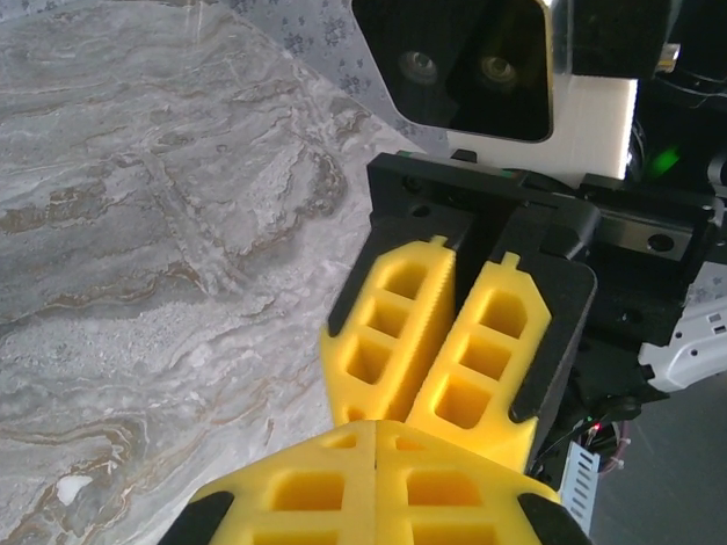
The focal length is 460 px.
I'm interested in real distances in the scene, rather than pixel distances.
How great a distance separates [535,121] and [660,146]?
0.117 meters

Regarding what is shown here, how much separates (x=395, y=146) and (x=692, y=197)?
0.579 meters

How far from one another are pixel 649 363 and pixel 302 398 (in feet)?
1.026

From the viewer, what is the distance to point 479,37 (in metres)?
0.091

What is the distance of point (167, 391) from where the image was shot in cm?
38.8

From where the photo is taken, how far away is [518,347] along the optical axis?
0.102m

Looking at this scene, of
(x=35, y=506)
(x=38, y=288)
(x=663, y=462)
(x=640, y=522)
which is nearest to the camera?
(x=35, y=506)

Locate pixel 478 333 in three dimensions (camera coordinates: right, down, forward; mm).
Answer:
(27, 14, 106)

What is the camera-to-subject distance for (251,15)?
73.3 centimetres

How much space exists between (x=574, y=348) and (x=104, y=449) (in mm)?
369

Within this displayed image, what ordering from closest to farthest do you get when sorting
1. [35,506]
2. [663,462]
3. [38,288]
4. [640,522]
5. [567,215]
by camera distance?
[567,215] < [35,506] < [38,288] < [640,522] < [663,462]

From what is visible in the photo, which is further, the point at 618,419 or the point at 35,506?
the point at 618,419

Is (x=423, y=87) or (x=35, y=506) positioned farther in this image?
(x=35, y=506)

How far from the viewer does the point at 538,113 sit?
4.08 inches

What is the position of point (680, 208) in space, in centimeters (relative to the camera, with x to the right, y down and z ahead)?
(8.3, -1.7, 11.7)

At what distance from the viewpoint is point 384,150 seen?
2.164ft

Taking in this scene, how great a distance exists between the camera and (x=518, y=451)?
0.096 meters

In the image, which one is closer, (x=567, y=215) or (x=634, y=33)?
(x=634, y=33)

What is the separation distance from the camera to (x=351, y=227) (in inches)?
22.03

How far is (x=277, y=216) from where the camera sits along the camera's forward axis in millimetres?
527

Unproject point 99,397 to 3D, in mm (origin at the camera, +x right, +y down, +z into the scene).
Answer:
(-214, 101, 366)

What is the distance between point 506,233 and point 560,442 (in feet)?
1.556

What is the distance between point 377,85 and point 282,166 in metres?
0.269
